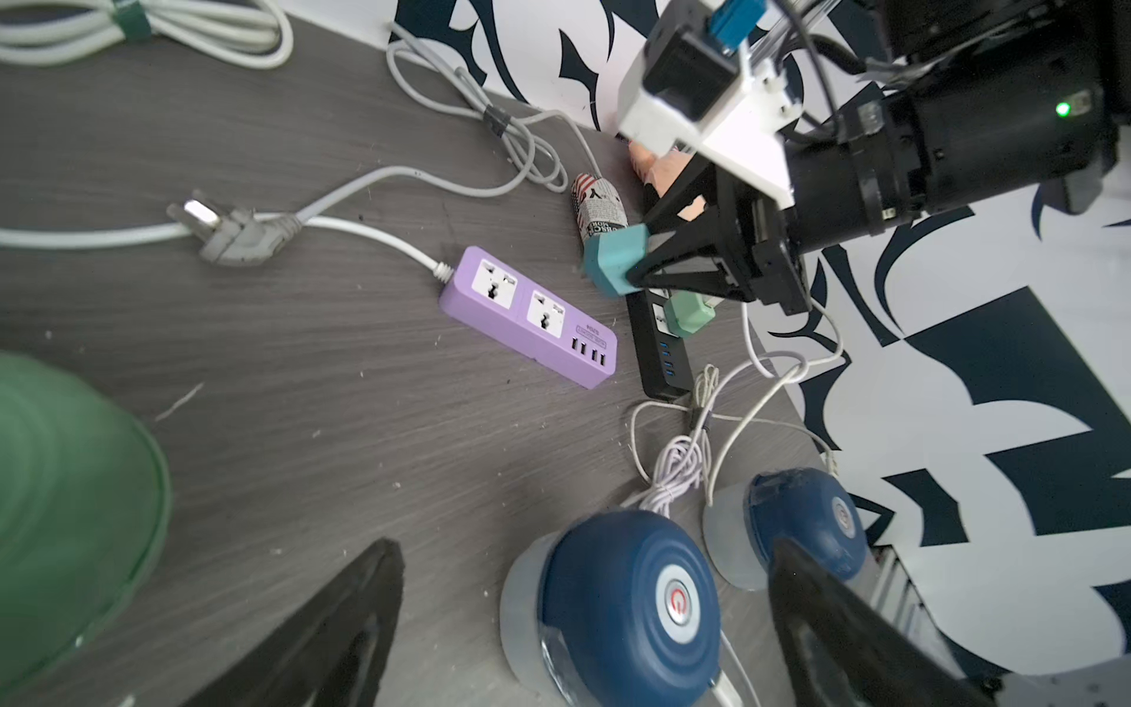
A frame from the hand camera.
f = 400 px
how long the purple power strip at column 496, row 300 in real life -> 15.9 cm.
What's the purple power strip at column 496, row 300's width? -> 5.6 cm.
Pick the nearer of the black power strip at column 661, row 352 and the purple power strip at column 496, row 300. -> The purple power strip.
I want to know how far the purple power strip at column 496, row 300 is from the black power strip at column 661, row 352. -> 19.1 cm.
